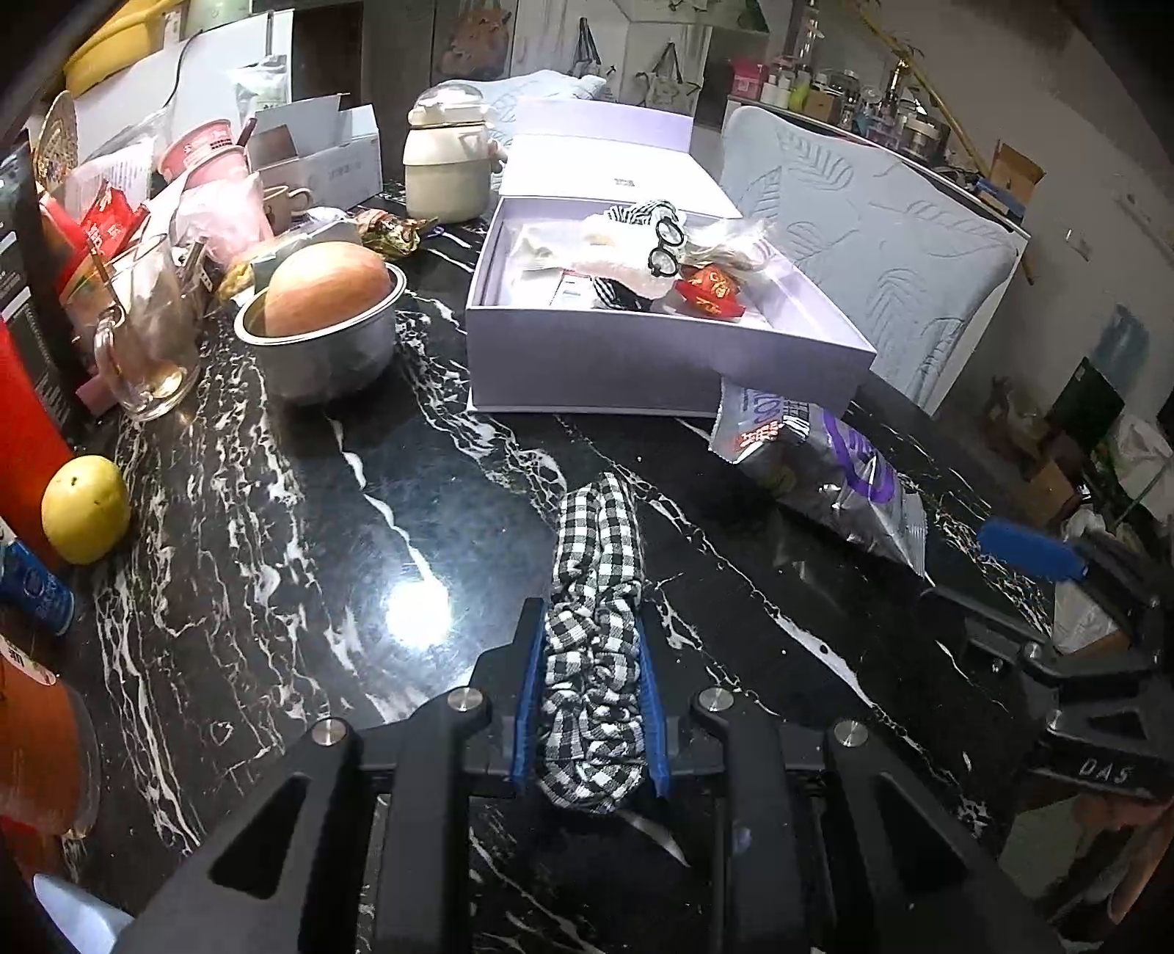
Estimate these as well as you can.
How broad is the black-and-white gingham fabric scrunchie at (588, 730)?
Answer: Best guess: 22 mm.
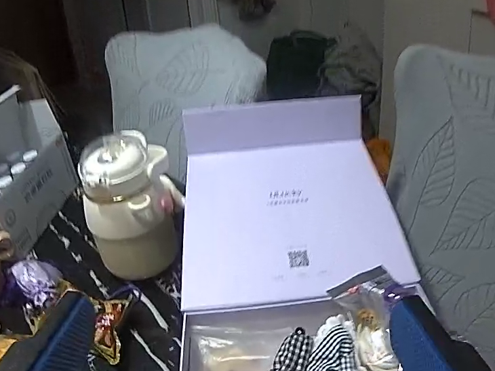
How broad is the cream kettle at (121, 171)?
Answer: Best guess: 96 mm.
